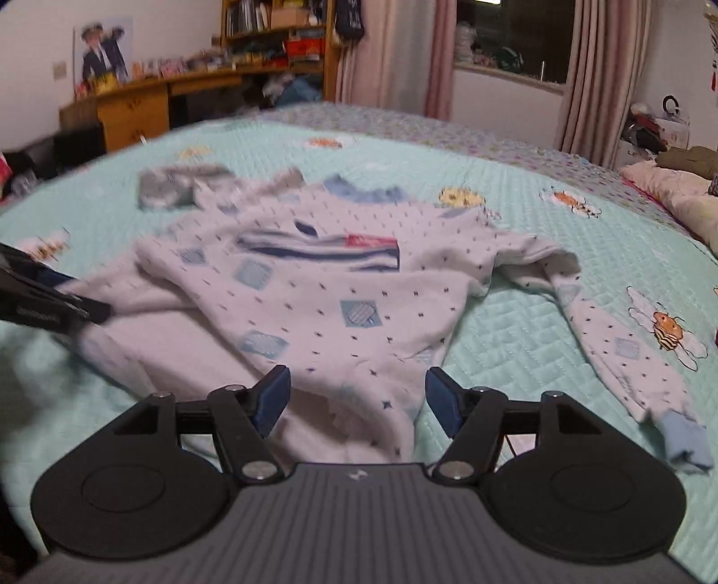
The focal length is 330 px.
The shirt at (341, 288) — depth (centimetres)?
25.8 cm, roughly.
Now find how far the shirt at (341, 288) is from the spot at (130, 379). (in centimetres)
Roughly 16.7 cm in a straight line.
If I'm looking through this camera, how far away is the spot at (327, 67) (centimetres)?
It's roughly 191.1 cm from the lens.
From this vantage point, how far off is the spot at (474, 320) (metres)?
I'd say 0.257 m.
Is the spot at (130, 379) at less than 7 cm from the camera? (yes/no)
no
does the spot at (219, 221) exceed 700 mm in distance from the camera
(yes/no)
no
